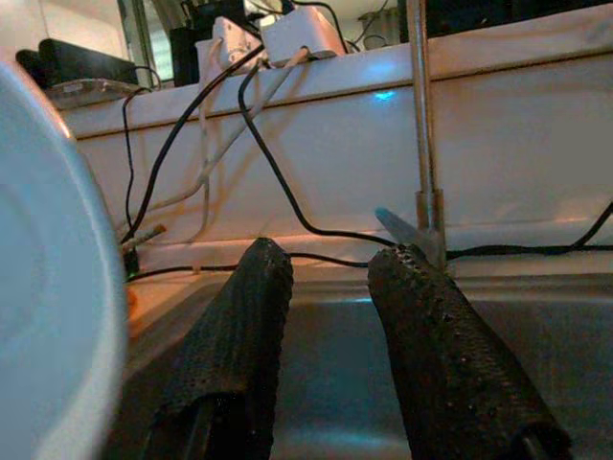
Prompt: 300 mm — is point 318,140 closer than that to the camera? (Y/N)
Response: N.

Prompt: Which one's nearer, point 104,331 or point 312,131? Reply in plain English.
Response: Of point 104,331 and point 312,131, the lower depth value goes to point 104,331.

Prompt: Depth to point 236,88, please. Reply in plain English.
Response: Relative to the camera, point 236,88 sits at a depth of 431 mm.

Prompt: Given point 259,77 and point 271,288, return the one farther from the camera. Reply in plain English.
Response: Seen from the camera, of point 259,77 and point 271,288 the further one is point 259,77.

Prompt: please estimate depth for point 449,54
Reply in plain English.
Response: The camera's distance to point 449,54 comes out to 369 mm.

Prompt: Could you tell me how far apart point 104,331 and point 449,54 really are? Reply in plain English.
Response: Between point 104,331 and point 449,54, the distance is 384 mm.

Prompt: If I drew a straight line from point 318,140 to point 271,288, how long would it be? Reply in plain English.
Response: Straight-line distance, point 318,140 to point 271,288: 359 mm.

